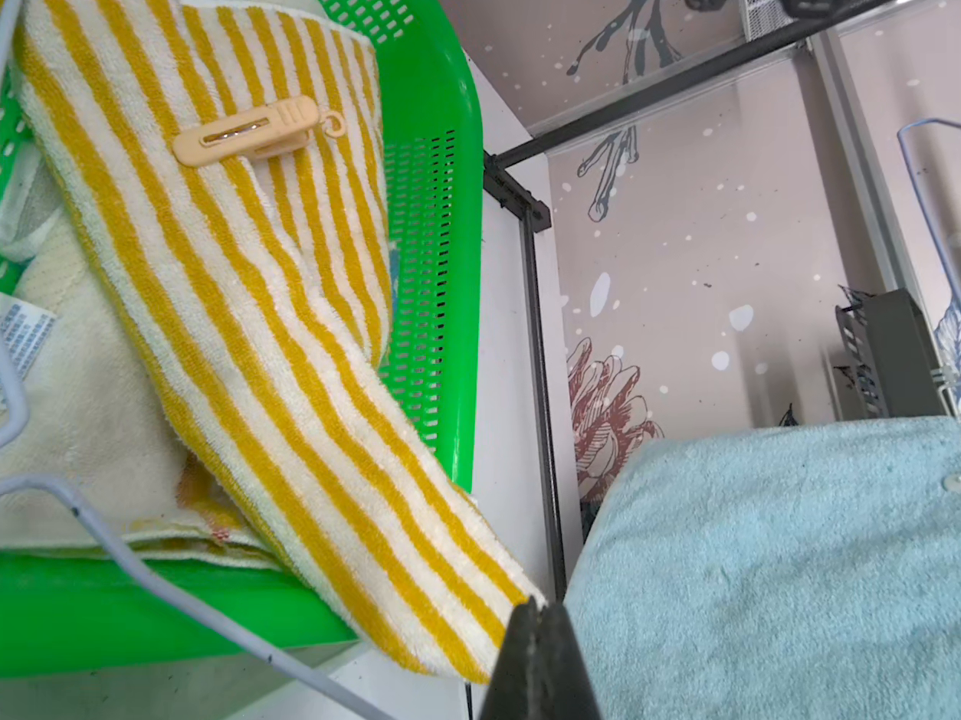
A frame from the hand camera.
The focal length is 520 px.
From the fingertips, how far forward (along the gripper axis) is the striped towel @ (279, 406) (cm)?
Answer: About 10.6 cm
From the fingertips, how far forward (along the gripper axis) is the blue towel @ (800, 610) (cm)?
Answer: About 18.4 cm
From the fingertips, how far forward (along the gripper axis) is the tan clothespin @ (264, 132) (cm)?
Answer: About 17.8 cm
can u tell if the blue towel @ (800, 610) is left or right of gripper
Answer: Right
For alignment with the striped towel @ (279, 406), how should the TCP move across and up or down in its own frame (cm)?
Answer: Left by 10.3 cm and down by 2.6 cm
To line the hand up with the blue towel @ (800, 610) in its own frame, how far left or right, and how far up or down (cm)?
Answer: Right by 18.3 cm and down by 23.8 cm
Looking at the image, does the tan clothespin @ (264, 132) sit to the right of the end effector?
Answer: No
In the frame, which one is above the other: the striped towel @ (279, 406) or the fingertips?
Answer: The striped towel @ (279, 406)
